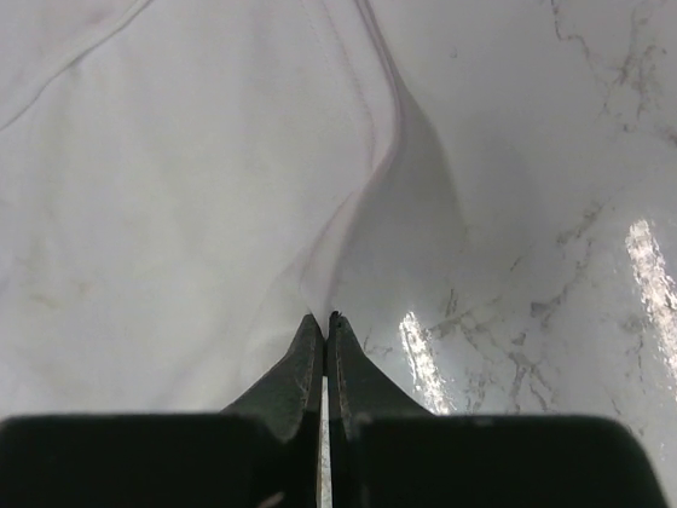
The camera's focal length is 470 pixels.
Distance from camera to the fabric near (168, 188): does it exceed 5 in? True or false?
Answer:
true
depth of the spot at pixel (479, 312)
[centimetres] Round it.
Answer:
16 cm, roughly.
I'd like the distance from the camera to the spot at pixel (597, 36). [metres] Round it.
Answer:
The depth is 0.14 m.
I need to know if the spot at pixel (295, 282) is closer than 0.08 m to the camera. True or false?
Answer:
false
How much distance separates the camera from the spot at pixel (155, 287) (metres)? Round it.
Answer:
The spot at pixel (155, 287) sits about 0.23 m away.
